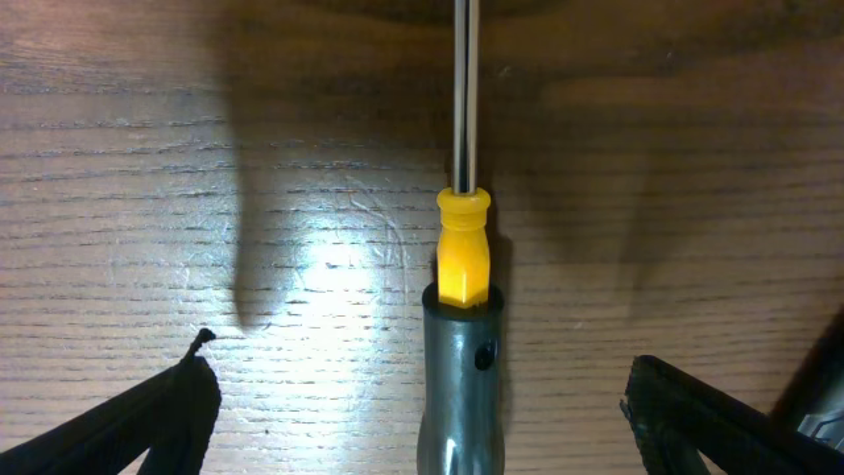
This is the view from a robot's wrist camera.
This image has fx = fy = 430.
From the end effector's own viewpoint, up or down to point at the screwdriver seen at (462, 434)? down
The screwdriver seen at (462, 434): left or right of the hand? right
